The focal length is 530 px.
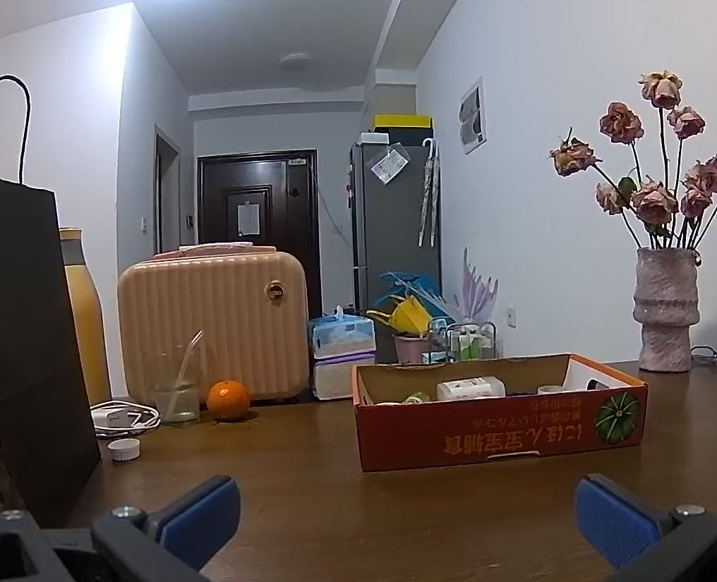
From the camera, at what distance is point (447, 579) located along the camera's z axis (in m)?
0.32

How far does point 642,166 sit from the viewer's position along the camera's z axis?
1267 mm

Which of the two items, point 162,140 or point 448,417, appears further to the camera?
point 162,140

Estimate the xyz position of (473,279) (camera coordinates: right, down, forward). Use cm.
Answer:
(62.5, -6.6, 283.2)

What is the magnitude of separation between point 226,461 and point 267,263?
0.34m

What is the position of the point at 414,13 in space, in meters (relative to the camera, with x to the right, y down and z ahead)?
(0.317, -1.816, 3.080)

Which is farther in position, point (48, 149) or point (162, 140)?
point (162, 140)

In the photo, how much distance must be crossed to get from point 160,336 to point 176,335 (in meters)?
0.03

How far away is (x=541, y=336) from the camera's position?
6.522 feet

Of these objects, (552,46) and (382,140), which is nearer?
(552,46)

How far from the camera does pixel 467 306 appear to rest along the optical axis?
2.95 meters

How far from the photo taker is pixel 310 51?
4.00 m

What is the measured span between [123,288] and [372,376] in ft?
1.36

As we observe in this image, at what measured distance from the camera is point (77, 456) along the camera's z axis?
1.645 ft

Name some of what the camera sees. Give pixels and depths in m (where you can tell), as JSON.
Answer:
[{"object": "white bottle", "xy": [471, 388]}, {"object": "orange", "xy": [229, 400], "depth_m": 0.734}, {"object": "red cardboard box", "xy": [501, 427], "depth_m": 0.524}, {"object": "brown wooden table", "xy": [413, 515], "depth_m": 0.419}]

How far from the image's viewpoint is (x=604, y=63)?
1397 millimetres

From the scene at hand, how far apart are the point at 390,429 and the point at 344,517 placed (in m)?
0.12

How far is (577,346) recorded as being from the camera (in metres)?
1.70
